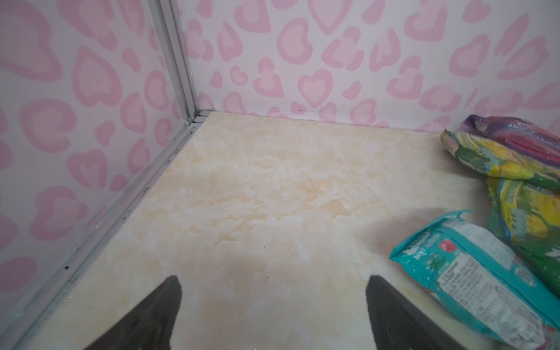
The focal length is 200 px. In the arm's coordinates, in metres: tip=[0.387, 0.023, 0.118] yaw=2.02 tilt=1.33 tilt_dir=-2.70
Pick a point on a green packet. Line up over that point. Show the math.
Green packet: at (479, 152)
Where the gripper would land: (269, 341)
Gap right in the picture ≈ 0.300 m
Gap up in the picture ≈ 0.193 m
Picture right, in the arm's axes = (cos(yaw), sin(yaw)) = (cos(2.02), sin(2.02)) = (-0.434, 0.901)
Picture up, in the arm's axes = (-sin(yaw), cos(yaw)) = (-0.901, -0.434)
Move = gap right * picture right + gap up * picture up = 0.300 * (-0.434, 0.901) + 0.193 * (-0.901, -0.434) = (-0.304, 0.187) m
Goal = tip + move = (0.387, 0.023) + (-0.304, 0.187) = (0.083, 0.210) m
Length of the move = sqrt((-0.304)^2 + 0.187^2) = 0.357 m
Already lined up (within 0.02 m)? 0.357 >= 0.02, so no
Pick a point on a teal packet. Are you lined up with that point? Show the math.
Teal packet: at (473, 274)
Where the gripper would land: (269, 341)
Gap right in the picture ≈ 0.174 m
Gap up in the picture ≈ 0.035 m
Picture right, in the arm's axes = (cos(yaw), sin(yaw)) = (cos(2.02), sin(2.02)) = (-0.434, 0.901)
Picture up, in the arm's axes = (-sin(yaw), cos(yaw)) = (-0.901, -0.434)
Move = gap right * picture right + gap up * picture up = 0.174 * (-0.434, 0.901) + 0.035 * (-0.901, -0.434) = (-0.107, 0.142) m
Goal = tip + move = (0.387, 0.023) + (-0.107, 0.142) = (0.280, 0.165) m
Length of the move = sqrt((-0.107)^2 + 0.142^2) = 0.178 m
Lined up (within 0.02 m)? 0.178 >= 0.02, so no
